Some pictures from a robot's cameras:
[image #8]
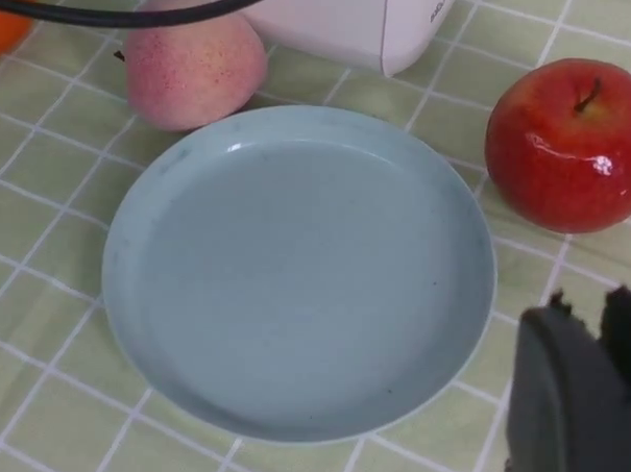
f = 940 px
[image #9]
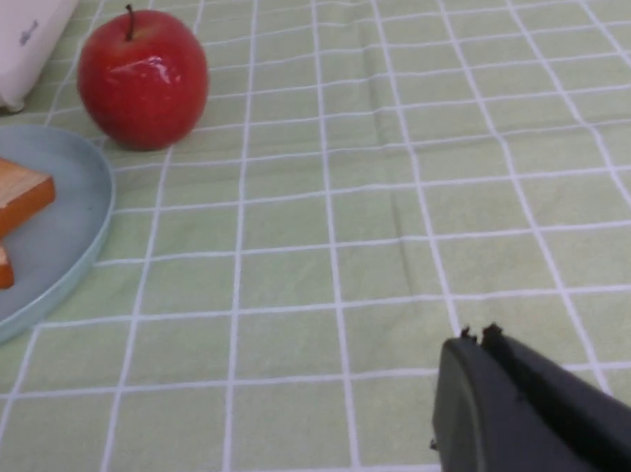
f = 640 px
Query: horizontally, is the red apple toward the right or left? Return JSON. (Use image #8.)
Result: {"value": "right"}
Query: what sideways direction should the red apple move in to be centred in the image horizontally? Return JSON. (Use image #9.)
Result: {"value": "right"}
